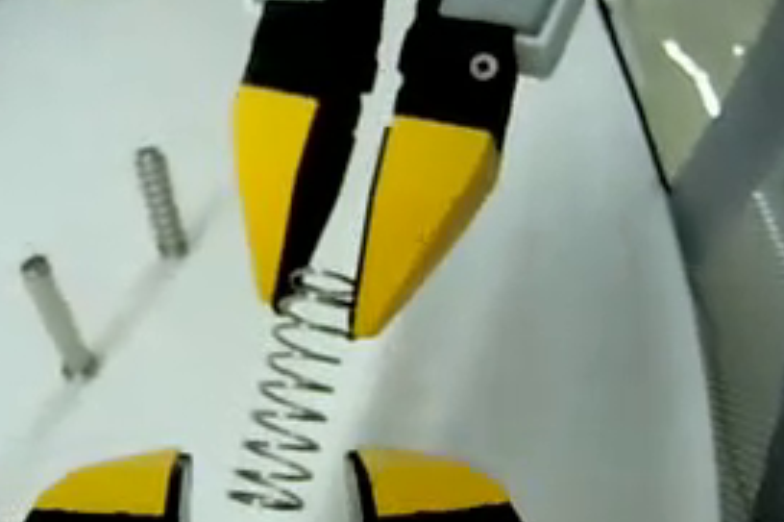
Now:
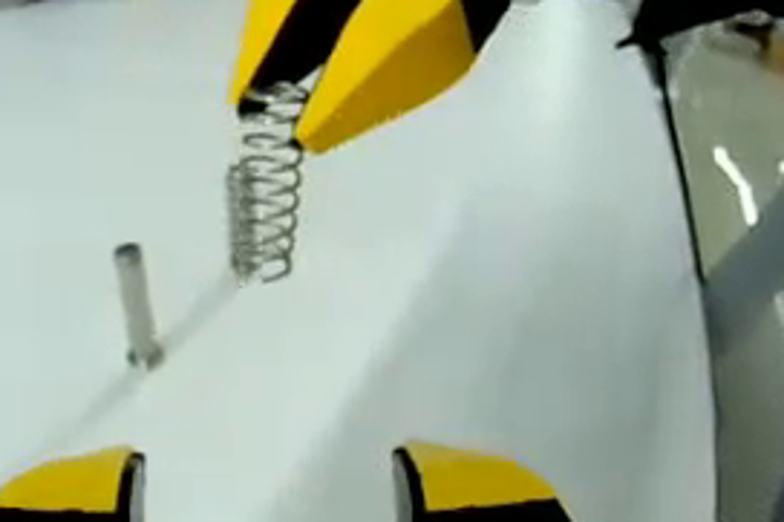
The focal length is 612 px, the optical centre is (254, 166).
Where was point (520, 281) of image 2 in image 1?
hidden
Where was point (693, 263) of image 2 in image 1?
[655, 172]
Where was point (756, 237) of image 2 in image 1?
[721, 132]
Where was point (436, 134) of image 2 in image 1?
hidden
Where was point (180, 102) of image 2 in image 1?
[102, 92]
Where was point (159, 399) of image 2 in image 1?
[106, 406]
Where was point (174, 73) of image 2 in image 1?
[94, 56]
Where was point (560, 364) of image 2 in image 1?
[524, 305]
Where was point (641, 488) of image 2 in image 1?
[629, 431]
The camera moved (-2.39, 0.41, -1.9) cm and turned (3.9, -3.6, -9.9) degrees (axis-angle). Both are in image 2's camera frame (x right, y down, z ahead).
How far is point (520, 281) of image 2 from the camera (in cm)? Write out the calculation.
Same point in image 1: hidden, so can't triangulate
Depth: about 30.8 cm
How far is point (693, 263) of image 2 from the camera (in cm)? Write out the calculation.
Same point in image 1: (655, 172)
Lens distortion: too large to triangulate
Depth: about 30.7 cm
